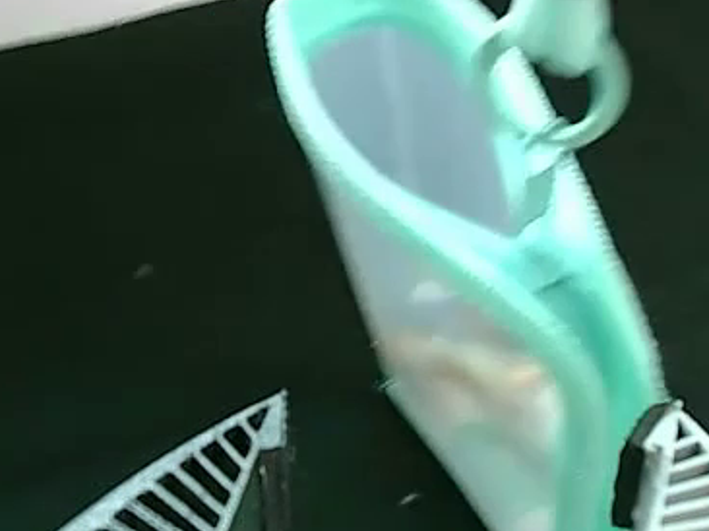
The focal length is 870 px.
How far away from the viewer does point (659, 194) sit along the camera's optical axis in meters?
0.41

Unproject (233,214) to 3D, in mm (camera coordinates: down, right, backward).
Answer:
(-25, -59, -429)

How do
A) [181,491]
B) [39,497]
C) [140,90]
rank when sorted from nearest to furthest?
[181,491], [39,497], [140,90]

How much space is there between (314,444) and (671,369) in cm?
14.9

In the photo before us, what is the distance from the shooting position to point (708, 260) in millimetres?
387

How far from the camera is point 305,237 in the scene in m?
0.42

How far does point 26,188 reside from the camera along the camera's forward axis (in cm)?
45.3

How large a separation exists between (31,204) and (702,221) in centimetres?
32.5

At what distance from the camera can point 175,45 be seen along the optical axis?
0.51 m

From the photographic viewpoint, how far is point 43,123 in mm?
481

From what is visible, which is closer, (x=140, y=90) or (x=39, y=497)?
(x=39, y=497)

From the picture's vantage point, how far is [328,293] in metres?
0.40

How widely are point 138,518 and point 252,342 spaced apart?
27.6 cm

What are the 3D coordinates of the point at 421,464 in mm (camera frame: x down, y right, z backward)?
(79, 26, -342)

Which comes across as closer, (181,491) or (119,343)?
(181,491)

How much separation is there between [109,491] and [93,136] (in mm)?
205

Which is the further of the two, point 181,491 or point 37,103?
point 37,103

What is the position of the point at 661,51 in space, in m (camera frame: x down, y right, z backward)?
(-0.113, 0.163, -0.469)

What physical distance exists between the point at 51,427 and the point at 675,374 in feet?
0.85

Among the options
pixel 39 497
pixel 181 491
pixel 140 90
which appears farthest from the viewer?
pixel 140 90

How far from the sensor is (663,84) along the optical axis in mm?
454

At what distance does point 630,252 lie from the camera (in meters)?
0.39

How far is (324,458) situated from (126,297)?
0.413 ft
